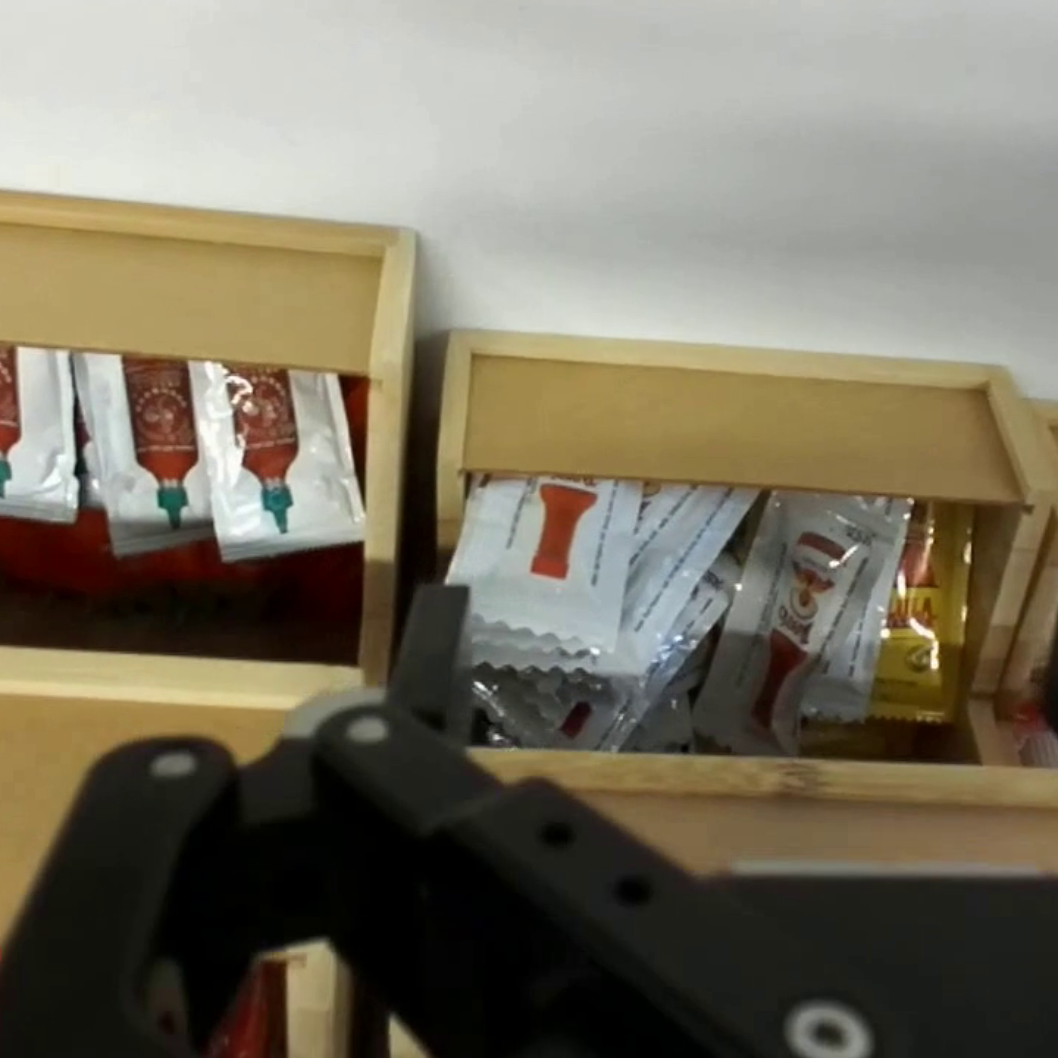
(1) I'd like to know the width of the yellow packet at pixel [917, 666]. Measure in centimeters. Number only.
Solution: 2.3
